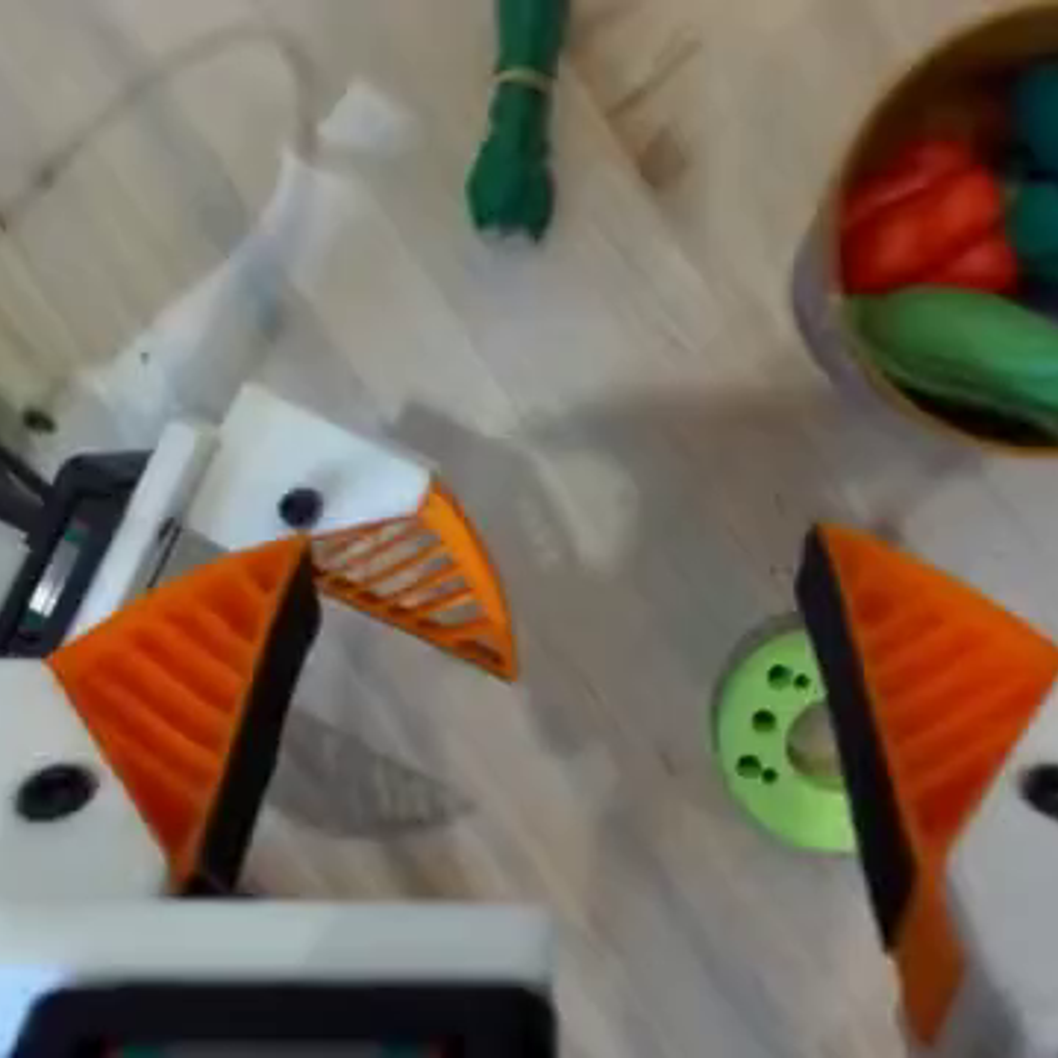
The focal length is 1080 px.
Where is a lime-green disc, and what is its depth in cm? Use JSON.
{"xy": [794, 803], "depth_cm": 42.5}
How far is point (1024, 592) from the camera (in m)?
0.43
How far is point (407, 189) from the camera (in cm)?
43.1
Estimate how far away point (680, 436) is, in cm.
43.3
